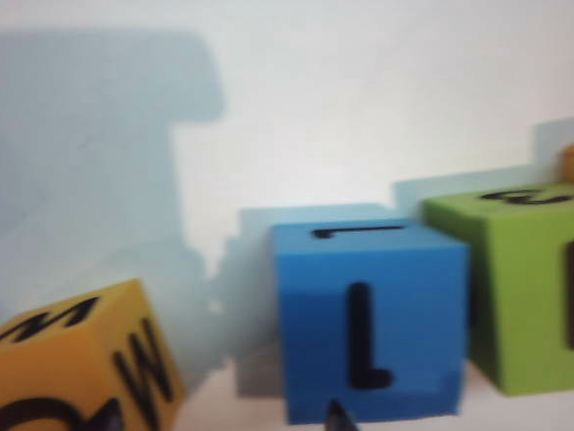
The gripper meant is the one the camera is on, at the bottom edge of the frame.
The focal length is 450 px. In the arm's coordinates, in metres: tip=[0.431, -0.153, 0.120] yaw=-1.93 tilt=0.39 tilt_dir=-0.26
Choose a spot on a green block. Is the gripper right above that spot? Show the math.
Green block: pixel (518, 231)
Going straight down, the gripper lands at: (250, 312)
Error right in the picture ~ 0.072 m
Error up in the picture ~ 0.040 m
Picture right, in the arm's axes = (cos(yaw), sin(yaw)) = (cos(-1.93), sin(-1.93)) = (-0.352, -0.936)
Picture up, in the arm's axes = (-sin(yaw), cos(yaw)) = (0.936, -0.352)
Move = error right * picture right + error up * picture up = 0.072 * (-0.352, -0.936) + 0.040 * (0.936, -0.352) = (0.012, -0.081) m
Target = tip + move = (0.431, -0.153) + (0.012, -0.081) = (0.443, -0.234) m
Length of the move = sqrt(0.012**2 + (-0.081)**2) = 0.082 m
Lined up (within 0.02 m)? 0.082 >= 0.02, so no
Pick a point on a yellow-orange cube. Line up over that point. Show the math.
Yellow-orange cube: pixel (35, 377)
Going straight down, the gripper lands at: (250, 312)
Error right in the picture ~ -0.055 m
Error up in the picture ~ -0.006 m
Picture right, in the arm's axes = (cos(yaw), sin(yaw)) = (cos(-1.93), sin(-1.93)) = (-0.352, -0.936)
Picture up, in the arm's axes = (-sin(yaw), cos(yaw)) = (0.936, -0.352)
Move = error right * picture right + error up * picture up = -0.055 * (-0.352, -0.936) + (-0.006) * (0.936, -0.352) = (0.014, 0.054) m
Target = tip + move = (0.431, -0.153) + (0.014, 0.054) = (0.445, -0.099) m
Length of the move = sqrt(0.014**2 + 0.054**2) = 0.056 m
Already lined up (within 0.02 m)? 0.056 >= 0.02, so no
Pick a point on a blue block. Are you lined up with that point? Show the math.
Blue block: pixel (373, 290)
Going straight down, the gripper lands at: (250, 312)
Error right in the picture ~ 0.036 m
Error up in the picture ~ 0.022 m
Picture right, in the arm's axes = (cos(yaw), sin(yaw)) = (cos(-1.93), sin(-1.93)) = (-0.352, -0.936)
Picture up, in the arm's axes = (-sin(yaw), cos(yaw)) = (0.936, -0.352)
Move = error right * picture right + error up * picture up = 0.036 * (-0.352, -0.936) + 0.022 * (0.936, -0.352) = (0.008, -0.041) m
Target = tip + move = (0.431, -0.153) + (0.008, -0.041) = (0.439, -0.194) m
Length of the move = sqrt(0.008**2 + (-0.041)**2) = 0.042 m
Lined up (within 0.02 m)? 0.042 >= 0.02, so no
